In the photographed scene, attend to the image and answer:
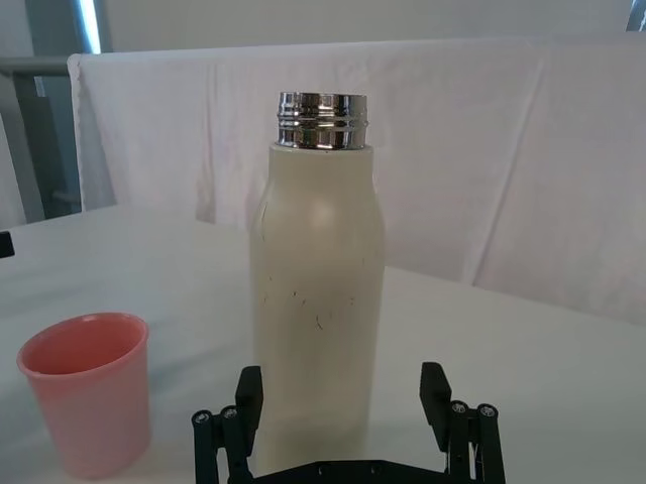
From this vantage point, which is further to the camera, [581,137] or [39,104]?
[39,104]

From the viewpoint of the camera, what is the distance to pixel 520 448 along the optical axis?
274 mm

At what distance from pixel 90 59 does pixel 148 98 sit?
0.642 feet

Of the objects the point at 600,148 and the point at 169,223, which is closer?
the point at 600,148

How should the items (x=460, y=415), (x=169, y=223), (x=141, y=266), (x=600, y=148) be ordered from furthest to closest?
(x=169, y=223) → (x=141, y=266) → (x=600, y=148) → (x=460, y=415)

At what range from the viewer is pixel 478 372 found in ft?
1.157

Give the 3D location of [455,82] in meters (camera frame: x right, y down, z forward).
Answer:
(0.169, -0.217, 0.515)

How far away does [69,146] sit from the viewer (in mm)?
1121

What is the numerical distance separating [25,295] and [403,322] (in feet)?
1.425

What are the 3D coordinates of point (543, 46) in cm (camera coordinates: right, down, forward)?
(25.3, -23.6, 46.0)

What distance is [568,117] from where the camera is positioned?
1.523 ft

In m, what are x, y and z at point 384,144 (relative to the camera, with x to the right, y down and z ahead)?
(0.085, -0.153, 0.586)

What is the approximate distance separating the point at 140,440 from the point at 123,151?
0.813m

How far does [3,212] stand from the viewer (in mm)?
1148

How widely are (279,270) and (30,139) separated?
4.304 feet

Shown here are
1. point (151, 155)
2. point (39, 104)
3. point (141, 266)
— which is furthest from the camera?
point (39, 104)

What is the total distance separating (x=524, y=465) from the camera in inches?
10.24

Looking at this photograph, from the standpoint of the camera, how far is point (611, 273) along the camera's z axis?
48.7cm

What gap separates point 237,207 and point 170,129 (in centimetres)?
22.3

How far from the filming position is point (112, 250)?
0.609 metres

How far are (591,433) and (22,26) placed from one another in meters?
1.452

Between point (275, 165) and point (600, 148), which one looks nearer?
point (275, 165)

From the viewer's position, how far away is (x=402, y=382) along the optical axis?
0.337 metres
